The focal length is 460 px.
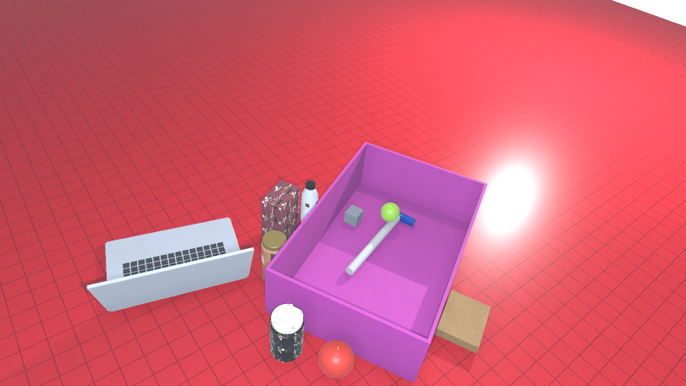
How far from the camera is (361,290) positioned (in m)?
1.245

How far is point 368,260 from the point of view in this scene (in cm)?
132.9

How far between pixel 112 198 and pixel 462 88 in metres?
1.581

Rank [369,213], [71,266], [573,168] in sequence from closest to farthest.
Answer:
[71,266], [369,213], [573,168]

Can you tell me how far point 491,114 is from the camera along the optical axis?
2035 millimetres

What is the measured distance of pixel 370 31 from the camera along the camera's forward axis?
2614mm

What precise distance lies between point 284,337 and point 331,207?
0.462 meters

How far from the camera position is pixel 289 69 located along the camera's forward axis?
217.1 cm

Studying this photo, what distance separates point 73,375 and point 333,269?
0.654 metres

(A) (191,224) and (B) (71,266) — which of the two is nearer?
(B) (71,266)

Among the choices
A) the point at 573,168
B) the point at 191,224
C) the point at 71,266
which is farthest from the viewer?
the point at 573,168

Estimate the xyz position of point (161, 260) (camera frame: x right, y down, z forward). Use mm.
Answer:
(-490, 181, 1247)

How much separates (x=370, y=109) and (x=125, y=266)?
115.4 cm

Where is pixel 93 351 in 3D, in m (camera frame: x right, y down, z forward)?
(-0.567, 0.362, 1.048)

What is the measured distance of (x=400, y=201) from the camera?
153.6 centimetres

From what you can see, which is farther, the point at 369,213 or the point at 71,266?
the point at 369,213

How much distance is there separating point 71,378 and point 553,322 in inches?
46.26

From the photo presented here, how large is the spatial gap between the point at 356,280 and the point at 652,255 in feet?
3.168

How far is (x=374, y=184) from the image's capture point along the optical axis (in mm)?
1558

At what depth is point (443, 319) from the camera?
1171 mm

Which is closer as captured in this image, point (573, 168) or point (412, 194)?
point (412, 194)

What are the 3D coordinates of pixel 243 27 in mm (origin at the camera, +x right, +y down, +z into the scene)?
(-539, -894, 2485)

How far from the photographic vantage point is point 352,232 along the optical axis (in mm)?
1406
